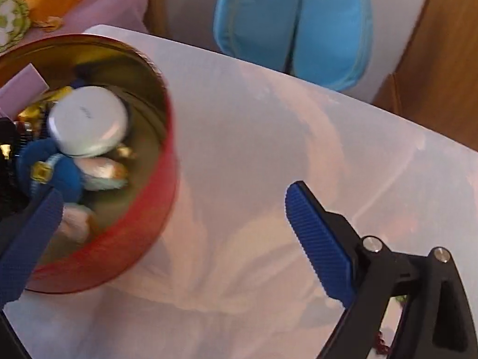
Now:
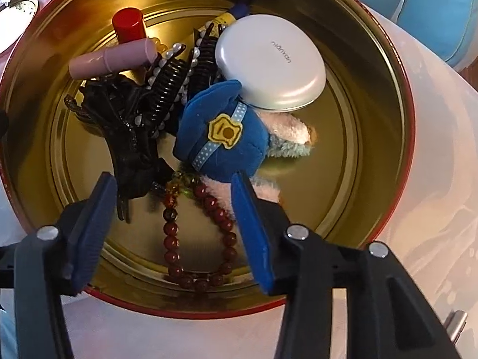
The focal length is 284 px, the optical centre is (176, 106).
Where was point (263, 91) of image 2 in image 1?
[73, 143]
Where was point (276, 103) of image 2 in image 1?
[84, 150]
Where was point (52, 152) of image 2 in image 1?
out of view
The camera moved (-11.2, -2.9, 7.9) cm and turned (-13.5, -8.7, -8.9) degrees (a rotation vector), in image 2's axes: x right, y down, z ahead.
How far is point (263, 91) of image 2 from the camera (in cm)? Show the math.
Same point in image 1: (73, 143)
Lens distortion: too large to triangulate
Estimated depth ~ 17.7 cm
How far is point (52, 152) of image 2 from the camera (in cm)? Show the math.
Same point in image 1: out of view, so can't triangulate
Estimated depth ~ 21.8 cm
